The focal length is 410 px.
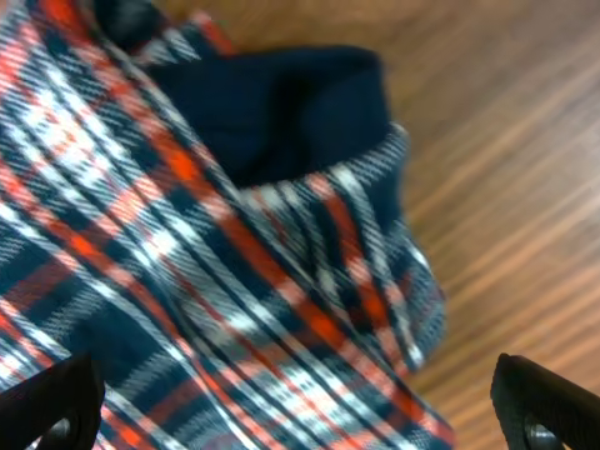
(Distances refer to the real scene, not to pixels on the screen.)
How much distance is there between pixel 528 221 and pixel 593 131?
3.1 centimetres

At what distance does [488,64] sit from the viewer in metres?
0.115

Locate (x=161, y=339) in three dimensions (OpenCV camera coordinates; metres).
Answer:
(-0.042, 0.035, 0.125)

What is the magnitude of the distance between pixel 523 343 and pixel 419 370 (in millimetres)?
37

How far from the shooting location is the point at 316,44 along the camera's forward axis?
12.2cm

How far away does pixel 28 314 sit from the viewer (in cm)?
12.9

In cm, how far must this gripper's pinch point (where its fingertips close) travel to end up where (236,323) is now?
3.0

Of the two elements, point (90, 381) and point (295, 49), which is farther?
point (295, 49)

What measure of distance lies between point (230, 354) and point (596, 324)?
0.395ft

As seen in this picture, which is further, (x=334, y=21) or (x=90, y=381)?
(x=334, y=21)

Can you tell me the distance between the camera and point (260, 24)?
12.3 centimetres

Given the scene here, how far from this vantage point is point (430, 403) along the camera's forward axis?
152 millimetres

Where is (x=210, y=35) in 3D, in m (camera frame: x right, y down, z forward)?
(-0.027, -0.058, 0.123)

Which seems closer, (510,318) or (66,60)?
(66,60)

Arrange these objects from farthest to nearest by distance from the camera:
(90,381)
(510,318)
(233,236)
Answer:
(510,318) → (233,236) → (90,381)

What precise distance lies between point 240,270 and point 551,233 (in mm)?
98

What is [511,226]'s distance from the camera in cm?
12.8

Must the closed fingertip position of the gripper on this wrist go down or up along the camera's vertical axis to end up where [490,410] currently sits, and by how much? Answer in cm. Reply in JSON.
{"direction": "down", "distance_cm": 3.4}

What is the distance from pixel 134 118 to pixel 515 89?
0.354 feet

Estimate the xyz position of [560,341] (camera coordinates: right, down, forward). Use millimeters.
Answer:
(90, 40, 137)

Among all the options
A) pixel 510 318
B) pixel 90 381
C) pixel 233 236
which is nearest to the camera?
pixel 90 381

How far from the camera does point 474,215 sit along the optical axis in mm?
129

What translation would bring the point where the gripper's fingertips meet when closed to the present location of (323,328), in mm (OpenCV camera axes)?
(5, -5, 20)

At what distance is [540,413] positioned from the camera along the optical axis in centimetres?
7.7

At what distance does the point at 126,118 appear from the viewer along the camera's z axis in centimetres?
10.9

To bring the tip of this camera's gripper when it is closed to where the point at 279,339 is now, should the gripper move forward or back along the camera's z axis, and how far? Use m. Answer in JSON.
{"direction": "forward", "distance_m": 0.021}
